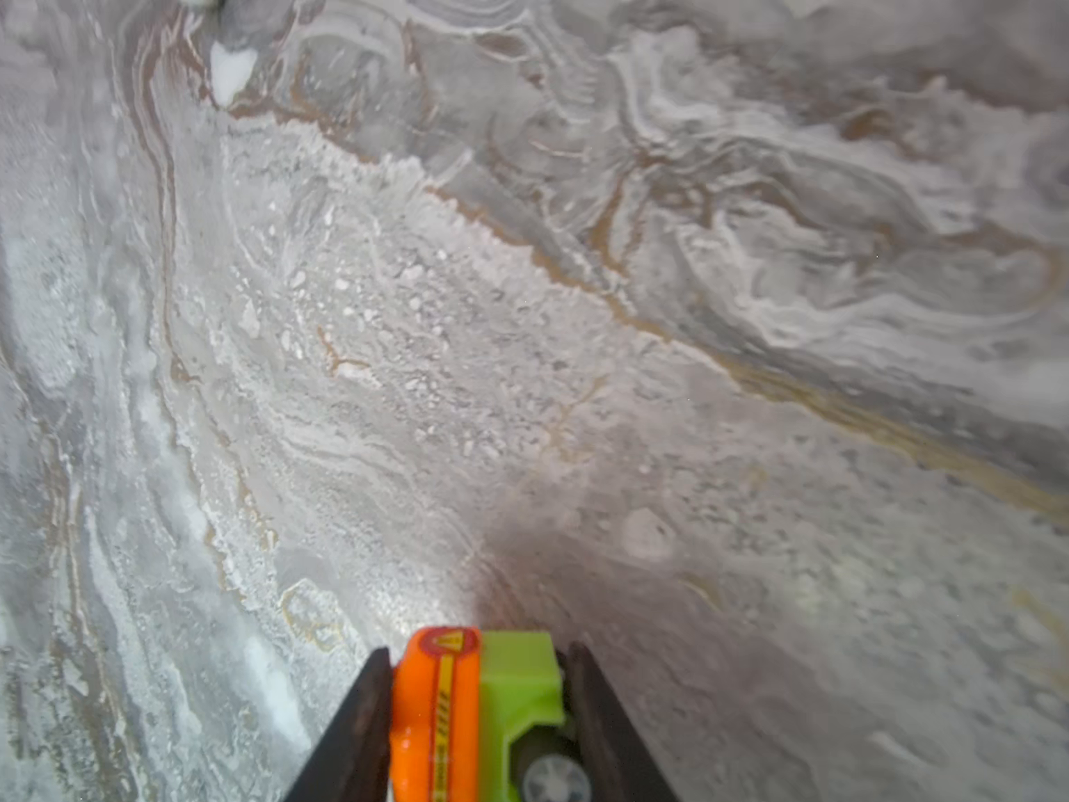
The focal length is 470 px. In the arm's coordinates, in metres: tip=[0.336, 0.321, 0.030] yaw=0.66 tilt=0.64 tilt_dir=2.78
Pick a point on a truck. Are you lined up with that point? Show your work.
Truck: pixel (477, 721)
Going straight down, the gripper lands at: (476, 677)
Gap right in the picture ≈ 0.006 m
Gap up in the picture ≈ -0.001 m
Picture right, in the arm's axes = (cos(yaw), sin(yaw)) = (cos(0.66), sin(0.66)) = (0.790, 0.613)
Picture up, in the arm's axes = (-sin(yaw), cos(yaw)) = (-0.613, 0.790)
Move = gap right × picture right + gap up × picture up = 0.006 × (0.790, 0.613) + (-0.001) × (-0.613, 0.790) = (0.005, 0.003) m
New position = tip + move = (0.336, 0.321) + (0.005, 0.003) = (0.341, 0.324) m
Distance to move = √(0.005² + 0.003²) = 0.006 m
Lined up (within 0.02 m)? 0.006 < 0.02, so yes
